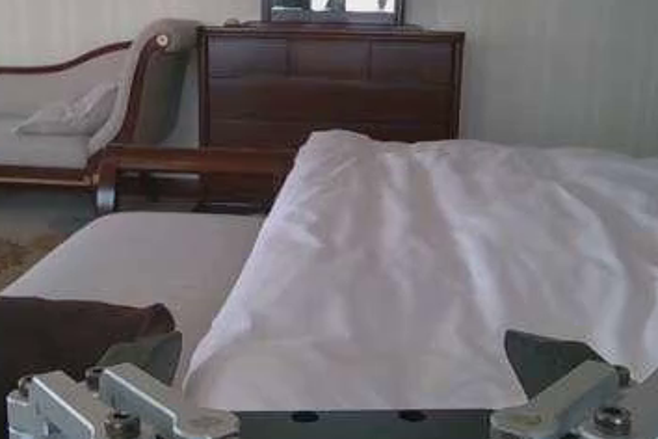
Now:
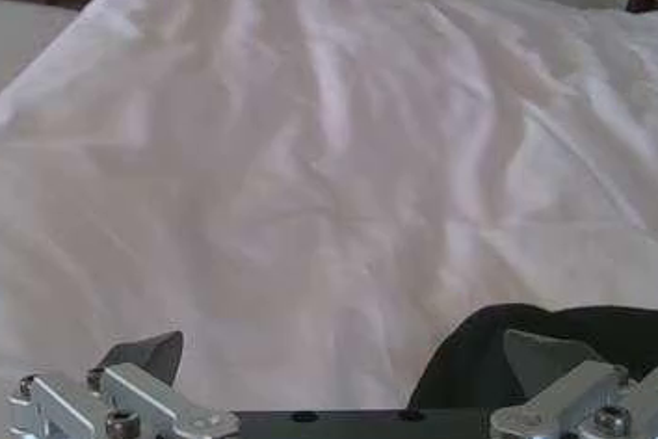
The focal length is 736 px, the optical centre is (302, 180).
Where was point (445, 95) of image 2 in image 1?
[580, 271]
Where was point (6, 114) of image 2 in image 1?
[247, 322]
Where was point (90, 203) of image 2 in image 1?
[326, 384]
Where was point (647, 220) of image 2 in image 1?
out of view
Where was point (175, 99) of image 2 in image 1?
[361, 297]
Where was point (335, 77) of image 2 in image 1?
[482, 264]
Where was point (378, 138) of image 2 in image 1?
[527, 315]
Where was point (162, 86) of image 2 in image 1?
[349, 287]
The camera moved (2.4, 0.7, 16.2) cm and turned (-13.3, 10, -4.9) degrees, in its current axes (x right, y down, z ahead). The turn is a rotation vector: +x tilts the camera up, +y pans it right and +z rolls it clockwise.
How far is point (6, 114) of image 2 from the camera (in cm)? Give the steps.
In image 1: (247, 322)
Lens distortion: small
Without the rotation = (247, 322) rotated by (13.3, -10, 4.9) degrees = (112, 140)
Parallax in x = 112 - 6 = 106 px
Pixels from centre = 112 - 302 = -190 px
Depth = (focal length * move right - pixels from centre * move ahead) / parallax = (736 * 2.4 - (-190) * 16.2) / 106 = (1766.4 - (-3078)) / 106 = 4844.4 / 106 = 45.7 cm
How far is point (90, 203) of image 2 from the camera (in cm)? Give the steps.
In image 1: (326, 384)
Lens distortion: small
Without the rotation = (326, 384) rotated by (13.3, -10, 4.9) degrees = (188, 205)
Parallax in x = 188 - 90 = 98 px
Pixels from centre = 188 - 302 = -114 px
Depth = (focal length * move right - pixels from centre * move ahead) / parallax = (736 * 2.4 - (-114) * 16.2) / 98 = (1766.4 - (-1846.8)) / 98 = 3613.2 / 98 = 36.9 cm
